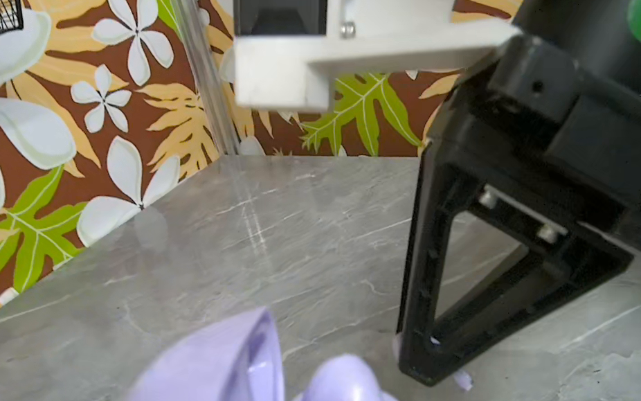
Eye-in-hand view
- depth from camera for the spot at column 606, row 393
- 12.0 inches or so.
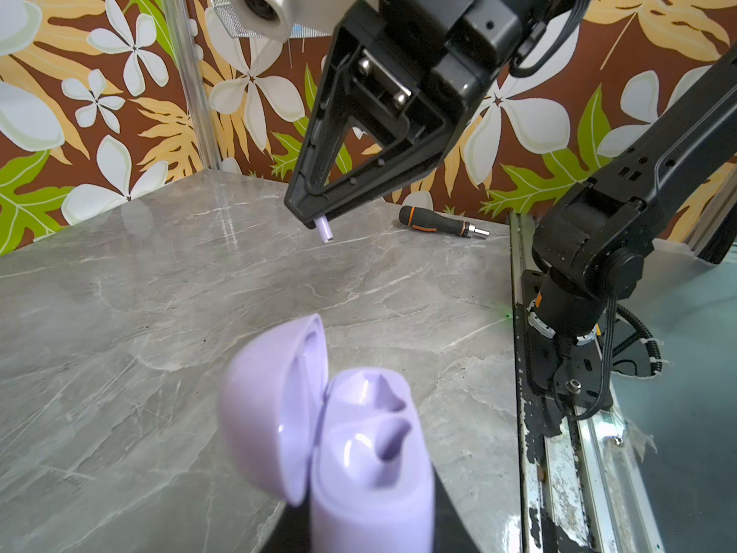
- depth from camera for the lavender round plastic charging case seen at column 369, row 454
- 2.5 inches or so.
